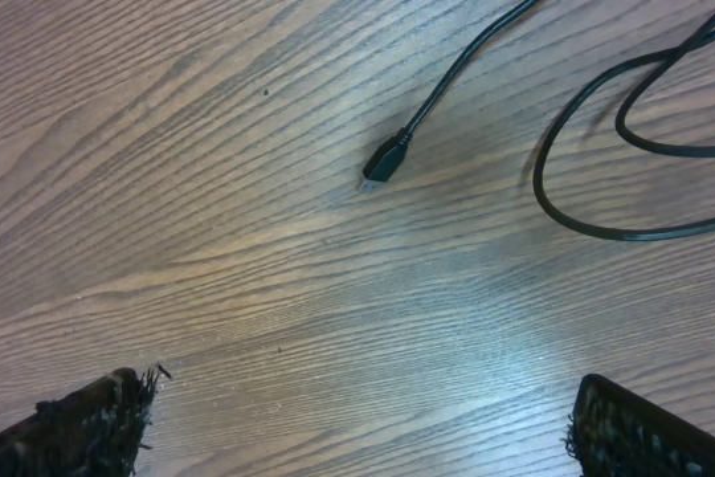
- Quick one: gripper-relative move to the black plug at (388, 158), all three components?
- 1.1 cm to the right, 0.7 cm up and 18.2 cm forward.
